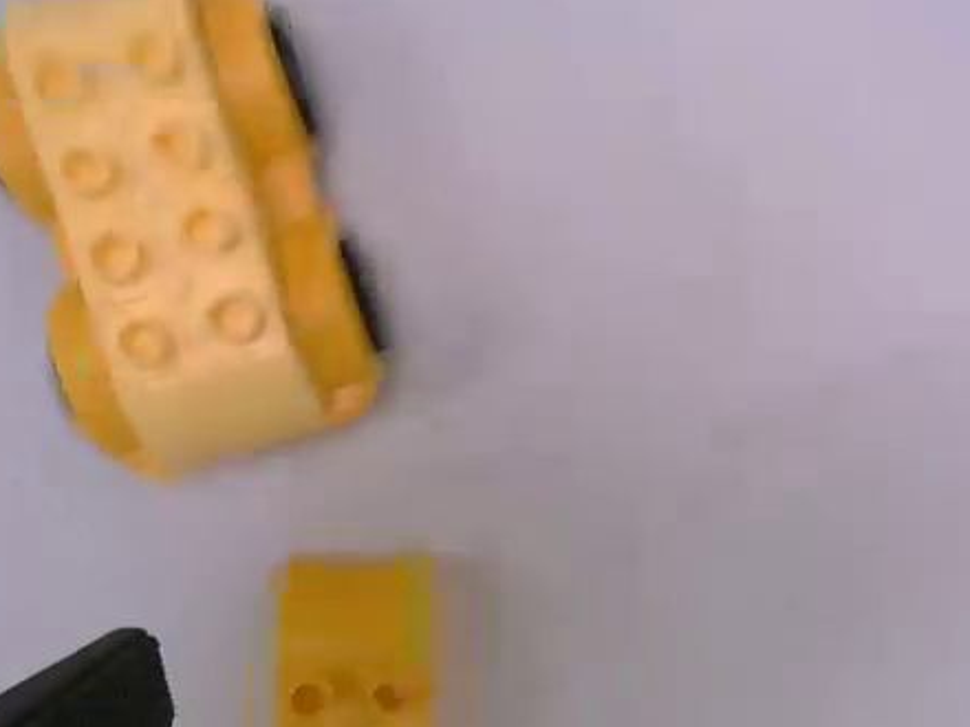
If you average the pixel positions of the yellow car at (x=142, y=120) and the yellow block at (x=353, y=615), is the result to the right or left of the yellow block at (x=353, y=615)?
=> Left
Which way would a fan aimed from the yellow block at (x=353, y=615) at the yellow car at (x=142, y=120) push the air, right or left as seen by the camera?
=> Left
